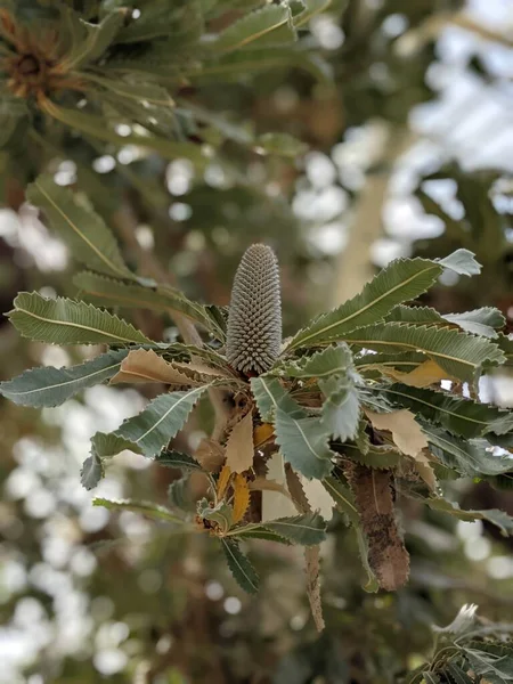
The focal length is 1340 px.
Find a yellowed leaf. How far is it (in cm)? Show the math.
Location: (149, 369)
Opposite edges: (121, 365), (200, 383)
Span in pixels = √((200 - 121)² + (383 - 365)²) = 81 px
Actual span ≈ 6.7 cm
Distance from the camera = focal length × actual span / span in pixels = 1340 × 6.7 / 81 = 110.8 cm
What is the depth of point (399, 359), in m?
1.14
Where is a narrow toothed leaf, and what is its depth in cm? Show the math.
Location: (70, 323)
Opposite edges: (10, 311), (151, 341)
Span in pixels = √((151 - 10)² + (341 - 311)²) = 144 px
Actual span ≈ 12.1 cm
Distance from the camera = focal length × actual span / span in pixels = 1340 × 12.1 / 144 = 112.6 cm
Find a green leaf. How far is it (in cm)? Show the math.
Location: (376, 300)
Opposite edges: (285, 350), (458, 250)
Span in pixels = √((458 - 285)² + (350 - 250)²) = 200 px
Actual span ≈ 16.8 cm
Distance from the camera = focal length × actual span / span in pixels = 1340 × 16.8 / 200 = 112.6 cm
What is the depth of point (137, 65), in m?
1.47
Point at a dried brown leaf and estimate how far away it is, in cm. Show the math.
Location: (380, 524)
Opposite edges: (364, 465), (397, 588)
Span in pixels = √((397 - 364)² + (588 - 465)²) = 127 px
Actual span ≈ 10.9 cm
Distance from the camera = focal length × actual span / span in pixels = 1340 × 10.9 / 127 = 115.0 cm
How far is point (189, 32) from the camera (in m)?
1.48
